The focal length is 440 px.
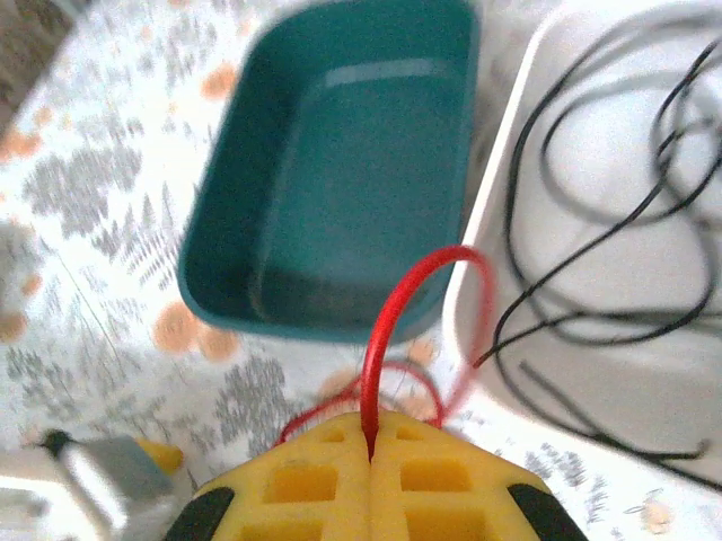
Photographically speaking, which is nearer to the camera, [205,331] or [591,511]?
[591,511]

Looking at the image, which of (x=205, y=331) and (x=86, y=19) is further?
(x=86, y=19)

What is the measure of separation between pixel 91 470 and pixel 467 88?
0.802ft

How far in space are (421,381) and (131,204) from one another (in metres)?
0.301

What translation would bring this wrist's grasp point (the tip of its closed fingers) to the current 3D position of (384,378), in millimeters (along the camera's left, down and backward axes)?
(-11, 29, -169)

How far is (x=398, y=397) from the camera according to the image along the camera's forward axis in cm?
25.6

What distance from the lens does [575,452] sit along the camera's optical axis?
0.218 m

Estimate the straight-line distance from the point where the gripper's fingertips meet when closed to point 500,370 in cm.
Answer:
16.4

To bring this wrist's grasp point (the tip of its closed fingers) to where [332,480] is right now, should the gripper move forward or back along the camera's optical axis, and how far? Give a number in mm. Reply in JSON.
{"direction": "back", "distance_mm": 22}

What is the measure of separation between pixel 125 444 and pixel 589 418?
0.706ft

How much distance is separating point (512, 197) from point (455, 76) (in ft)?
0.390

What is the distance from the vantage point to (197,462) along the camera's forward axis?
279 millimetres

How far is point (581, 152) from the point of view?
10.75 inches

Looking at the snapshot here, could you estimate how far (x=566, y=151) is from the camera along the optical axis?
276 millimetres

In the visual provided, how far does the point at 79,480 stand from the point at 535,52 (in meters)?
0.280

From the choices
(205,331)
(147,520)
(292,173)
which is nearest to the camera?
(147,520)

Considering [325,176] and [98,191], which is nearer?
[325,176]

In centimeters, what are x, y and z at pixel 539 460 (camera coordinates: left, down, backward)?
(-8.9, 9.7, -22.2)

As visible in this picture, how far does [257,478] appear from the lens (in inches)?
2.62

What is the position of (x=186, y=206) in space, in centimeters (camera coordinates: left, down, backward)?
(14.8, -5.3, -36.6)

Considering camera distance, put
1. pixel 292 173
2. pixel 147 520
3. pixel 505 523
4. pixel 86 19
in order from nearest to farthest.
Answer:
1. pixel 505 523
2. pixel 147 520
3. pixel 292 173
4. pixel 86 19

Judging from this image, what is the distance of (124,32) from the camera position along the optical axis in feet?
1.653

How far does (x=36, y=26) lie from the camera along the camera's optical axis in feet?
1.884

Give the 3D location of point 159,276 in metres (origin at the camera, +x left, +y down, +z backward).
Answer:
(0.162, 0.005, -0.347)

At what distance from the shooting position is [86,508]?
0.479 feet

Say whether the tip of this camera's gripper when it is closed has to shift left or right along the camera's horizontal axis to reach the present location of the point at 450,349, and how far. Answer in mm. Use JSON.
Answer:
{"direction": "right", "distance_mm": 36}

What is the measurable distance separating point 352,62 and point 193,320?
9.13 inches
